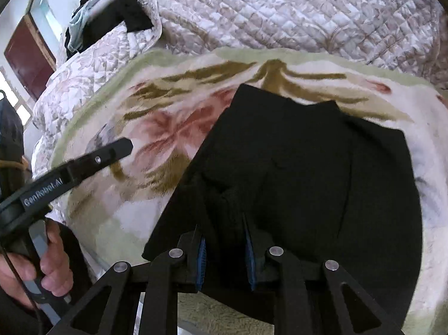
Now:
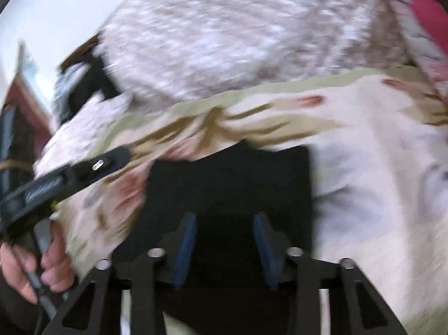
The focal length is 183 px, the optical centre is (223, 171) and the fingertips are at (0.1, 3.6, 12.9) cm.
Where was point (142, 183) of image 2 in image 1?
[179, 124]
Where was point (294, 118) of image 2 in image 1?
[371, 98]
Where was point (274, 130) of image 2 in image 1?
[354, 103]
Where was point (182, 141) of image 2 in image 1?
[234, 85]
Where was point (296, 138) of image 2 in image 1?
[379, 117]
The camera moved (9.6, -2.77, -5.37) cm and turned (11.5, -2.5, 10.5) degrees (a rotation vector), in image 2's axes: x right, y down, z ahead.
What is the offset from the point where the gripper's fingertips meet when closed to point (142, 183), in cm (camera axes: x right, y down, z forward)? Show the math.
In image 1: (179, 124)
Lens distortion: too large to triangulate
Depth by eye ≈ 33.6 cm
Right of the camera ≈ -16.2 cm
Down from the camera ≈ 2.4 cm
Offset = (right, down, depth) - fingertips = (-16.2, 2.4, 33.6) - (0.1, 3.6, 12.9) = (-16.3, -1.2, 20.7) cm
Between the fingers? no
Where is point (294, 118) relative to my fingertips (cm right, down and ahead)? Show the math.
In image 1: (371, 98)
Lens distortion: too large to triangulate
Depth by eye ≈ 24.1 cm
Right of the camera ≈ 10.1 cm
Down from the camera ≈ -7.5 cm
Offset = (right, down, depth) - fingertips = (10.1, -7.5, 24.1) - (0.1, 3.6, 12.9) = (10.0, -11.1, 11.2) cm
Between the fingers? no
